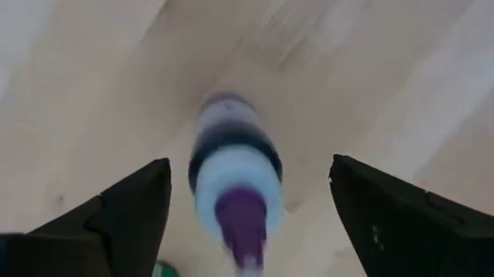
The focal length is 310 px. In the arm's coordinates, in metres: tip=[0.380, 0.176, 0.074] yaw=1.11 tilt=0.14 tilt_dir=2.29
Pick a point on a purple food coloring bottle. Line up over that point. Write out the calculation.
Purple food coloring bottle: pixel (235, 173)
Where the gripper would land: (248, 164)
Offset right in the image ≈ -0.007 m
Offset up in the image ≈ 0.008 m (measured in the arm's xy plane; from this camera angle, the point appears below the landing spot)
Image right, in the arm's axes = (cos(yaw), sin(yaw)) = (cos(1.11), sin(1.11)) = (0.445, 0.896)
Image up, in the arm's axes = (-sin(yaw), cos(yaw)) = (-0.896, 0.445)
Move = offset right * image right + offset up * image up = -0.007 * (0.445, 0.896) + 0.008 * (-0.896, 0.445) = (-0.010, -0.003) m
Target = tip + move = (0.380, 0.176) + (-0.010, -0.003) = (0.370, 0.173) m
Distance to move = sqrt((-0.010)^2 + (-0.003)^2) = 0.010 m
Already lined up (within 0.02 m)? 0.010 < 0.02, so yes
